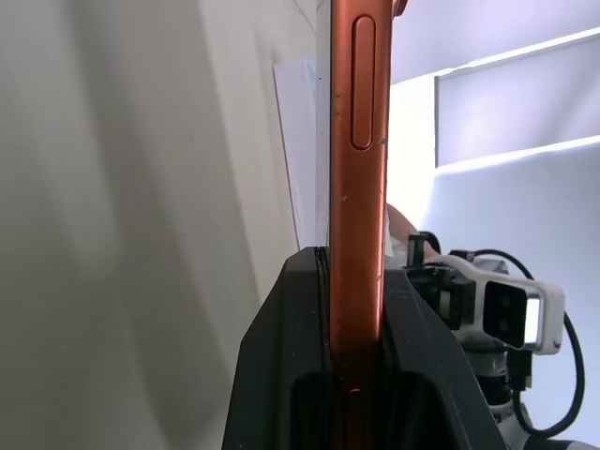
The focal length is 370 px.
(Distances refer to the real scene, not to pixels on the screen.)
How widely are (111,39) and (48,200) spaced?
0.06 metres

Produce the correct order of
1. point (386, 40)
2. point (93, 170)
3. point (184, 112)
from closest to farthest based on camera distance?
1. point (386, 40)
2. point (93, 170)
3. point (184, 112)

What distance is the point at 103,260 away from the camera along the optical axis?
0.09 meters

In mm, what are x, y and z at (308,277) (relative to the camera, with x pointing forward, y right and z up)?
(77, 2, -11)

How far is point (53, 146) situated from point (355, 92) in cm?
6.8

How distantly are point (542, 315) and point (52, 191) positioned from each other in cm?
27.1

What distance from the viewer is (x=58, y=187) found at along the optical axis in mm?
82

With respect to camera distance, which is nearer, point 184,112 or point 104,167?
point 104,167

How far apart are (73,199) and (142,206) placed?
2.2 cm

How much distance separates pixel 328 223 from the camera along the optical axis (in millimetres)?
67

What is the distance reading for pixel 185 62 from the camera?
0.14 m

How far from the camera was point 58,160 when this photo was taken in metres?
0.08

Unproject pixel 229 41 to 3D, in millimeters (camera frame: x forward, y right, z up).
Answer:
(184, -35, 92)

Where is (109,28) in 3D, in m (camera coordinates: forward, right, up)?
(0.107, -0.055, 0.057)

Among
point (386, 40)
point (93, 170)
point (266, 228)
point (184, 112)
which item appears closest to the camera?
point (386, 40)

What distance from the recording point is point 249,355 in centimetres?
6.2

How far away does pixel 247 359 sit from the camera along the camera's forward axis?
6.1 cm

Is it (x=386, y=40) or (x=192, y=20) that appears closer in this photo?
(x=386, y=40)

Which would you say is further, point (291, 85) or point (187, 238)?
point (291, 85)

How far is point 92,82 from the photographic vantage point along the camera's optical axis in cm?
9.7

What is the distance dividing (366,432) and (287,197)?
182mm

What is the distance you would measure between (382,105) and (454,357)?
0.04 metres

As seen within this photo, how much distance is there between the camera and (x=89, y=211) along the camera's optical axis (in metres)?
0.09
